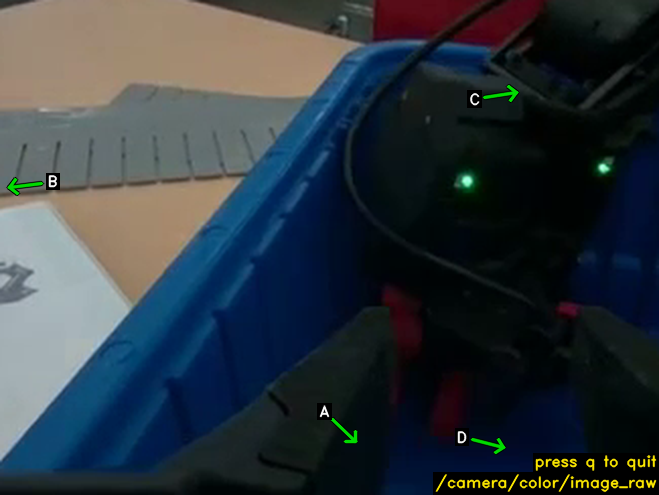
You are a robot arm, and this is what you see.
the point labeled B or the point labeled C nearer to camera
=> The point labeled C.
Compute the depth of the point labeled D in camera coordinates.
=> 38 cm.
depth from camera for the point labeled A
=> 8 cm.
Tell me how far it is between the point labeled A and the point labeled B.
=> 66 cm.
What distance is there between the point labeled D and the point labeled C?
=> 21 cm.
